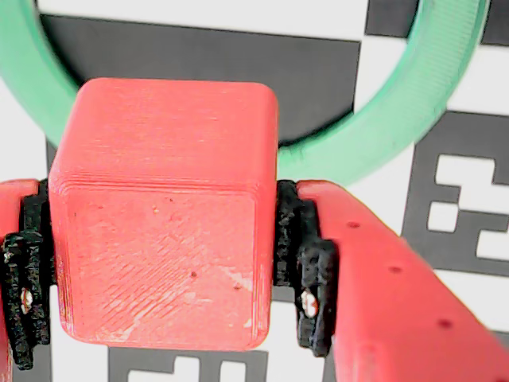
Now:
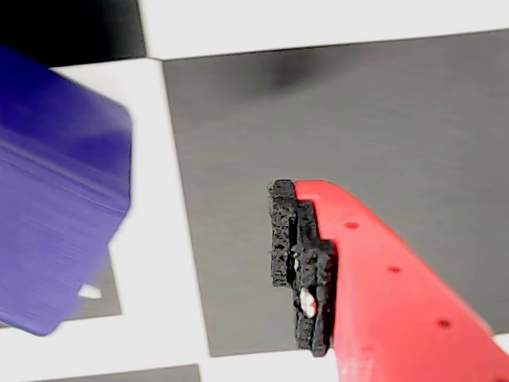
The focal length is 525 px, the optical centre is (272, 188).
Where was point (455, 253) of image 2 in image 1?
out of view
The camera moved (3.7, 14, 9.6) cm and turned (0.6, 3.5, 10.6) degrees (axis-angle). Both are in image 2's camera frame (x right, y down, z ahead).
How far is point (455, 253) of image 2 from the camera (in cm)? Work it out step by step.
In image 1: out of view, so can't triangulate
Depth by eye ≈ 7.3 cm
